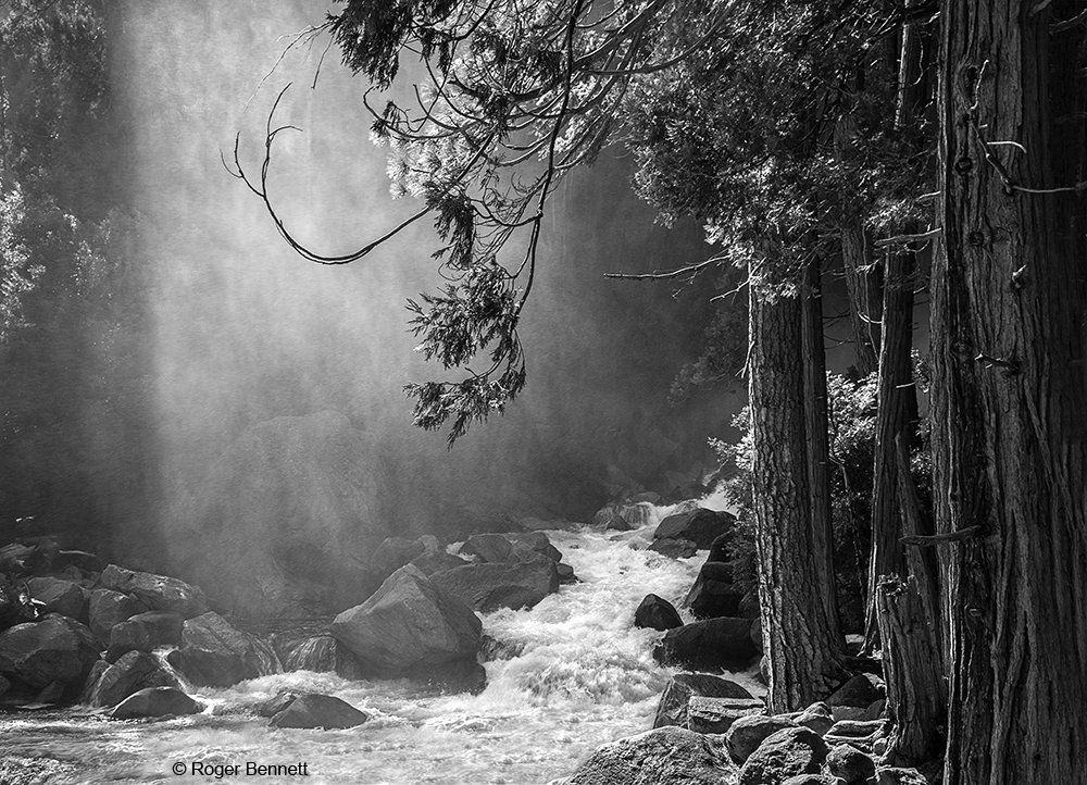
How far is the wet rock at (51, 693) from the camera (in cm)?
1038.3
